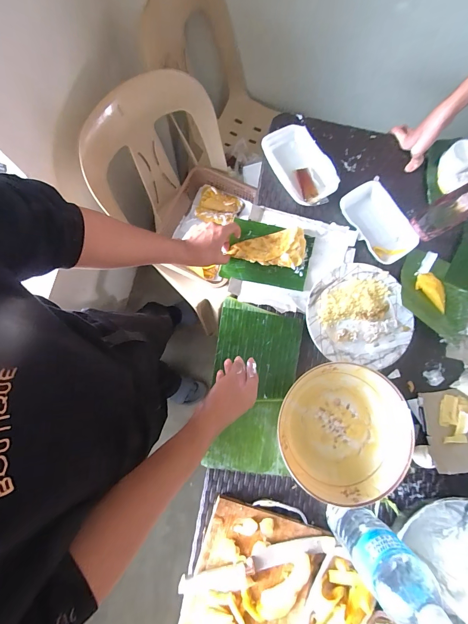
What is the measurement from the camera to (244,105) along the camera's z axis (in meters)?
1.026

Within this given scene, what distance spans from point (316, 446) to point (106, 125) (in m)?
0.805

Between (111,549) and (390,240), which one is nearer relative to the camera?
(111,549)

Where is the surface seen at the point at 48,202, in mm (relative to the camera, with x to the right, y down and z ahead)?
(-197, -117, 317)

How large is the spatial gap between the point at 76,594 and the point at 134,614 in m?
1.193

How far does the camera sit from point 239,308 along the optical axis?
24.57 inches

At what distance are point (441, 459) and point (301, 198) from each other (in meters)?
0.582

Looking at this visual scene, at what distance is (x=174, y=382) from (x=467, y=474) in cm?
92.4

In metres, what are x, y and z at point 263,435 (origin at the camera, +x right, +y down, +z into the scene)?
(0.059, 0.245, 0.591)

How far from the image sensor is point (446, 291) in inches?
25.02

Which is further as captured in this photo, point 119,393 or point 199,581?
point 199,581

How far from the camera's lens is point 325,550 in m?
0.532

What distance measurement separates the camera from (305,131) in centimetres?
67.0

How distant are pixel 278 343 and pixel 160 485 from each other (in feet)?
1.146

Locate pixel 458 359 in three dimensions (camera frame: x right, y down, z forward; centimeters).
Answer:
(46.3, 9.8, 61.5)

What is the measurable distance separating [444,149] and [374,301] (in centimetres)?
39.0

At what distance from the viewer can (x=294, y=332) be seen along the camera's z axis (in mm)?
621

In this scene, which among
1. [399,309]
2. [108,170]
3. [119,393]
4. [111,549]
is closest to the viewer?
[111,549]

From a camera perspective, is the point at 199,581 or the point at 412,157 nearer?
the point at 199,581

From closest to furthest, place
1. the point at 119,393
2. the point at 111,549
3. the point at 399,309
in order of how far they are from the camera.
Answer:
the point at 111,549 → the point at 119,393 → the point at 399,309

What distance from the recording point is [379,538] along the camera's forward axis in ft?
1.390

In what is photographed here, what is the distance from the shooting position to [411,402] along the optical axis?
0.595 m

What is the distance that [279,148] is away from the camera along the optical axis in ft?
2.190
